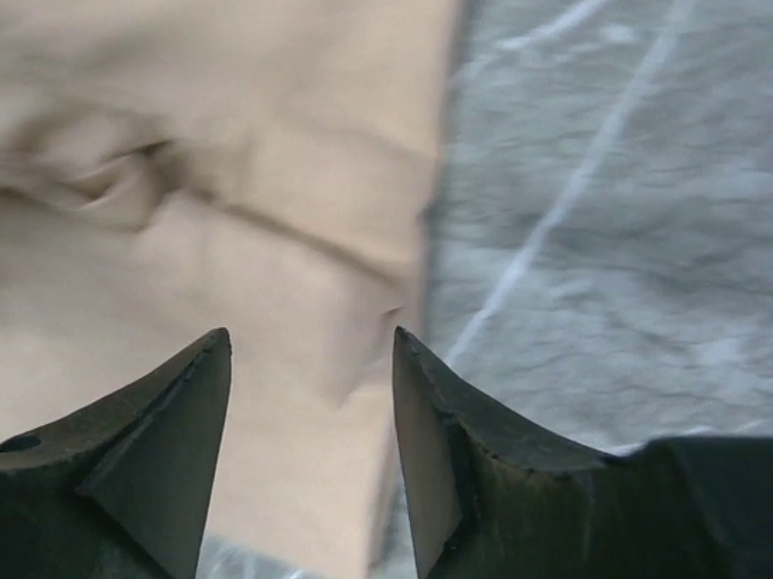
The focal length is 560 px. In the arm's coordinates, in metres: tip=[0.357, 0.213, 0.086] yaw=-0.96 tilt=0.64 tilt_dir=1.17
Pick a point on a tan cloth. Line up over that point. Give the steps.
Tan cloth: pixel (195, 120)
Where the gripper would land: (383, 265)
Gap right in the picture: about -0.075 m
Gap up in the picture: about 0.051 m
Picture right, in the arm's axes = (cos(yaw), sin(yaw)) = (cos(-0.96), sin(-0.96)) = (0.574, -0.819)
Picture up, in the arm's axes = (-sin(yaw), cos(yaw)) = (0.819, 0.574)
Move = gap right * picture right + gap up * picture up = -0.075 * (0.574, -0.819) + 0.051 * (0.819, 0.574) = (-0.001, 0.091) m
Goal = tip + move = (0.357, 0.213) + (-0.001, 0.091) = (0.356, 0.304) m
Distance to move = sqrt((-0.001)^2 + 0.091^2) = 0.091 m
Lined up to begin with (within 0.02 m)? 0.091 >= 0.02, so no
